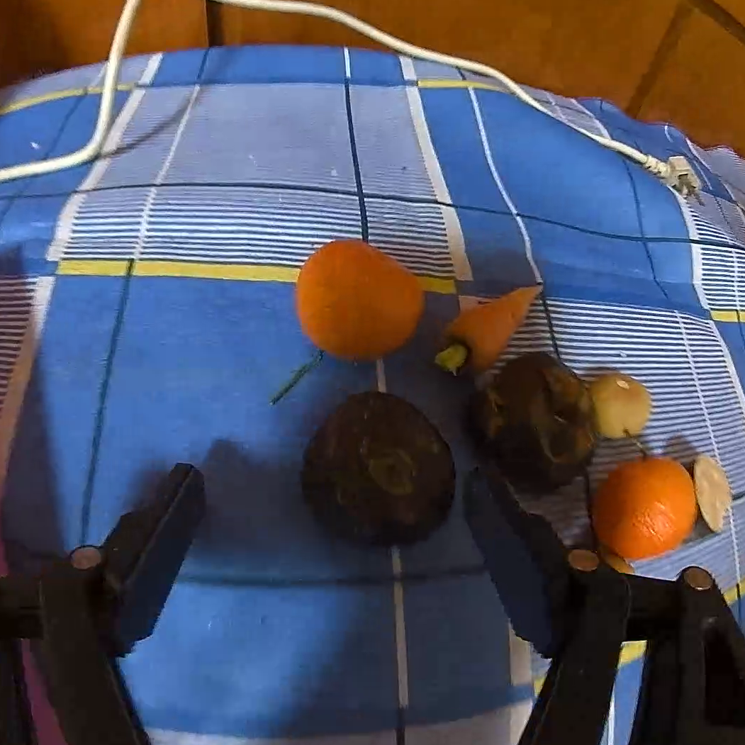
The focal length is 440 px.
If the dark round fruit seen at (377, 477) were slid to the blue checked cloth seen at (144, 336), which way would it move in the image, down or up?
Up.
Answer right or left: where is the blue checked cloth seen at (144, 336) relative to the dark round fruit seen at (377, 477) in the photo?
Left.
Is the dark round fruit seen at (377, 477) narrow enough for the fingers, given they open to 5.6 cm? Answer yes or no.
Yes.
